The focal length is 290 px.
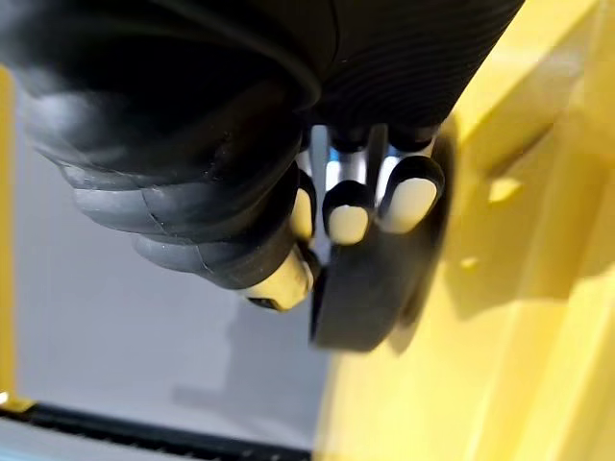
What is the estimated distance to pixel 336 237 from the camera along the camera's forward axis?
0.433ft

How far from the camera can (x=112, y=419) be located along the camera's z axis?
0.759 meters

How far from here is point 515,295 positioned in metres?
0.136

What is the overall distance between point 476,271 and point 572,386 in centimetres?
6.2

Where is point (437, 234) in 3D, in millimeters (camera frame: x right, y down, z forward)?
(88, -5, 187)

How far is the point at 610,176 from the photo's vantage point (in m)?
0.113

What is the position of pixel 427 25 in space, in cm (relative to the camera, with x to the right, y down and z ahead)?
(2.7, -4.5, 6.0)

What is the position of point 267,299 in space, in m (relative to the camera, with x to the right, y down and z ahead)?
(-0.012, 0.021, 0.109)

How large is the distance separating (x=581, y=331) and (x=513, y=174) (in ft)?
0.246

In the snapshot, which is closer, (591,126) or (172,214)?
(172,214)

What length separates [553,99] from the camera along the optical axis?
12.6 centimetres

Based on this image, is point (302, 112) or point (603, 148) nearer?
point (302, 112)

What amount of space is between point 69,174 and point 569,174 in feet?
0.566

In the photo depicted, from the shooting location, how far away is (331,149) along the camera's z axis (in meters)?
0.126

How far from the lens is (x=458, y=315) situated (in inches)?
6.64

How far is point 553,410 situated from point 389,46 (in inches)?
6.26

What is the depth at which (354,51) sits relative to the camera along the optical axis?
0.064 meters

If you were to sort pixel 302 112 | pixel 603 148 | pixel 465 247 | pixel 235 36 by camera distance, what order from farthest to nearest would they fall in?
1. pixel 465 247
2. pixel 603 148
3. pixel 302 112
4. pixel 235 36

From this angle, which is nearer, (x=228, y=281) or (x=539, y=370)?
(x=228, y=281)

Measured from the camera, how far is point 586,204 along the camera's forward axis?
0.119 meters

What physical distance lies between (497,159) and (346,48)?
12.9 centimetres

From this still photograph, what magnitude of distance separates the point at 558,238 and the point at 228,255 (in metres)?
0.139

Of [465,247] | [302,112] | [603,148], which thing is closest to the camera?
[302,112]
